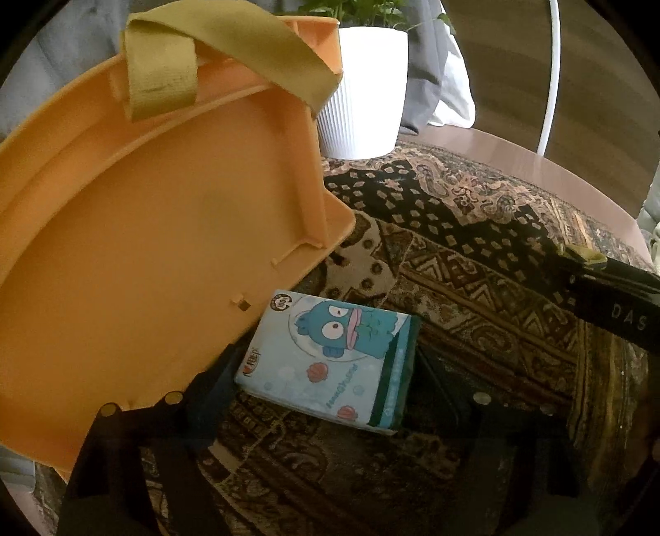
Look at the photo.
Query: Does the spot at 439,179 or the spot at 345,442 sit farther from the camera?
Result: the spot at 439,179
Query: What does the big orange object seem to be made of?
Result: It seems to be made of plastic.
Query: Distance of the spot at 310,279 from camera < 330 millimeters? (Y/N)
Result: Y
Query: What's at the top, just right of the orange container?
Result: A green plant in a white pot
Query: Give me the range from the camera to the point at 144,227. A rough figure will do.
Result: 74 millimeters
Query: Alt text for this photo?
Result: A small illustrated box lies on a patterned cloth between a gripper's dark fingers, beside an orange container and a potted plant.
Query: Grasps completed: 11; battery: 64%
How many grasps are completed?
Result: 11 grasps
